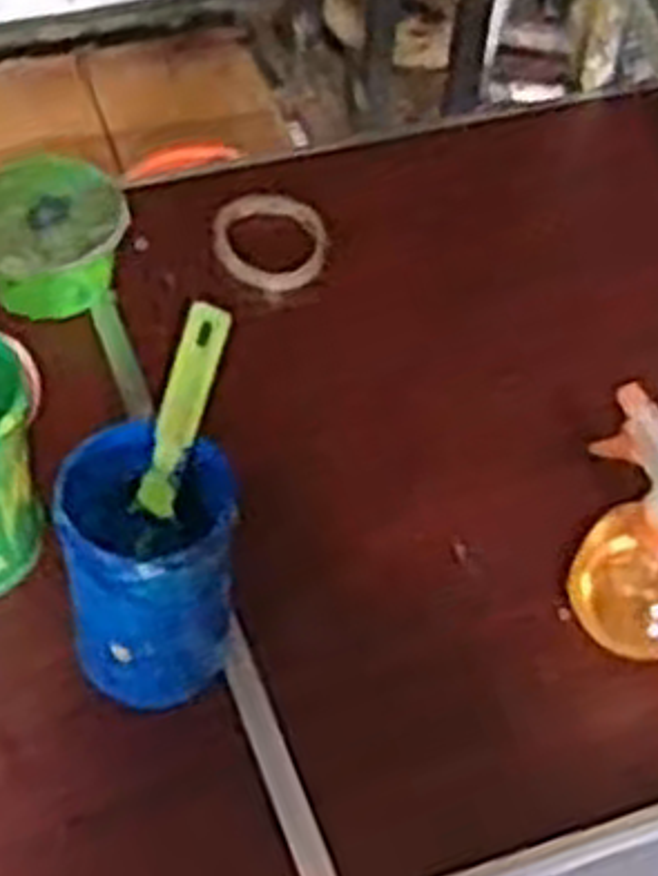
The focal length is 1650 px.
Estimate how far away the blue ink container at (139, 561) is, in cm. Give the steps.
Endpoints: (144, 421), (144, 712)
Actual size ≈ 16.7 cm
Size in pixels = 712 - 421 = 291 px
Distance from the camera = focal length × actual size / size in pixels = 1650 × 16.7 / 291 = 94.7 cm
